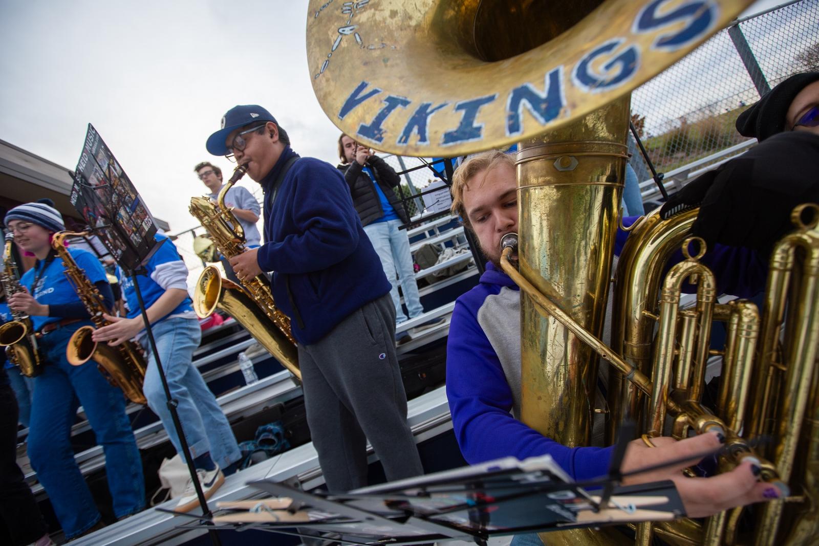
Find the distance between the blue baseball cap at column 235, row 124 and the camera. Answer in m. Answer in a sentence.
The blue baseball cap at column 235, row 124 sits about 1.7 metres away.

